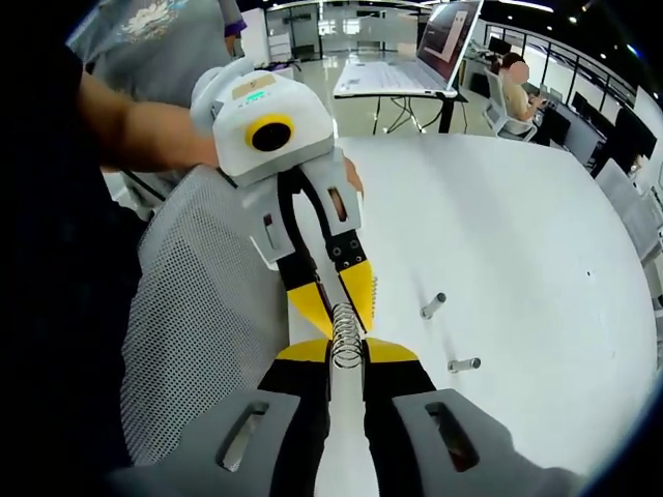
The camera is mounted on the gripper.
Prompt: Which of the spot at pixel column 414, row 296 and the spot at pixel column 346, row 250 is the camera farther from?
Response: The spot at pixel column 414, row 296

Prompt: Which of the spot at pixel column 207, row 338 and the spot at pixel column 307, row 253 is the camera farther from?
Response: The spot at pixel column 207, row 338

Prompt: what is distance of the spot at pixel column 254, row 347 to the camera
Answer in mm.
Response: Approx. 227 mm

Prompt: how far apart the spot at pixel column 307, row 253 and the spot at pixel column 346, row 250
Answer in mm.
Response: Approx. 29 mm

